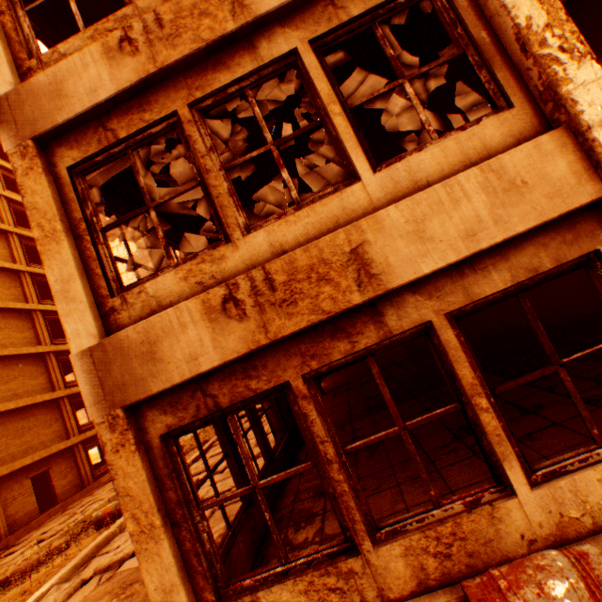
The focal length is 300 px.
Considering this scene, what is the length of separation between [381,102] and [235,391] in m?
5.55

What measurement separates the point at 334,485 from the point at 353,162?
296 centimetres

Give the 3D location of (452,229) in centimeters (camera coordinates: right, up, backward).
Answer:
(130, 62, -258)

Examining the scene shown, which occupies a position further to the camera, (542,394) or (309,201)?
(542,394)

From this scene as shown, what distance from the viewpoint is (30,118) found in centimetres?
324

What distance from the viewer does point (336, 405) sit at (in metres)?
9.70

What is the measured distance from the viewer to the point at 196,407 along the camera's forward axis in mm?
2861

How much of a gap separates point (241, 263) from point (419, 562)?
9.91 feet

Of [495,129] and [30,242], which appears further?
[30,242]

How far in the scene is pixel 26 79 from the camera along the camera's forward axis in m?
3.44

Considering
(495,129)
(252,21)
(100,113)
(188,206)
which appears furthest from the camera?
(188,206)

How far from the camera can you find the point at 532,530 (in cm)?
242

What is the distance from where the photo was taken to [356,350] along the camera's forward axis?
2719 millimetres

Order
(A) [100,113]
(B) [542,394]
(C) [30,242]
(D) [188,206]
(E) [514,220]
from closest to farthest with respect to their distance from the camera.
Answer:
(E) [514,220] < (A) [100,113] < (B) [542,394] < (D) [188,206] < (C) [30,242]

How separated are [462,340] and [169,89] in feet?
12.7

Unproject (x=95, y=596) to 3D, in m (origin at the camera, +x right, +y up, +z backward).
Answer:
(-2.93, -4.22, -4.30)

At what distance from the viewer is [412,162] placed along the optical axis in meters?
2.80

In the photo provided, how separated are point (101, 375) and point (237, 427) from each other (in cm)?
140

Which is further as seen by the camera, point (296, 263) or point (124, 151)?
point (124, 151)

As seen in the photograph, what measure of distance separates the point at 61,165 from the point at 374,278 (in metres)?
3.56

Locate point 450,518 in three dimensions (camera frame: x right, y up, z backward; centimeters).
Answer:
(125, -182, -252)

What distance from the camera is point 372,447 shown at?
5.57m

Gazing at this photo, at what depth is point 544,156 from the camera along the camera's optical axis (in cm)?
254
